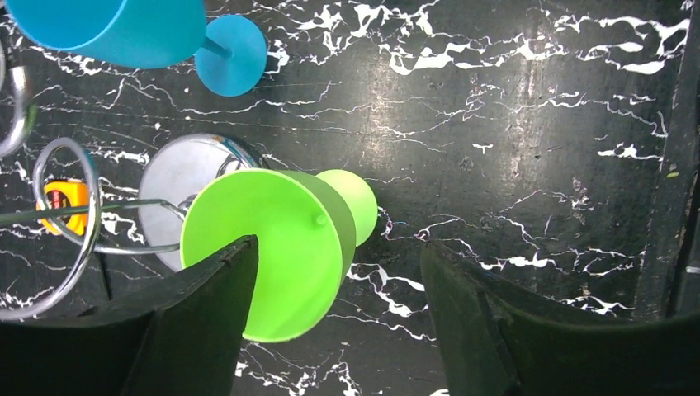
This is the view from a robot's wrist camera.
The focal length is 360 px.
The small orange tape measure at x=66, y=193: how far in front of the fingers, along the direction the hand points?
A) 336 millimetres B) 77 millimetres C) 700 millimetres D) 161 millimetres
D)
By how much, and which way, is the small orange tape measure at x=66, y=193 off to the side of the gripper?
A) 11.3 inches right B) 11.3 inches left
B)
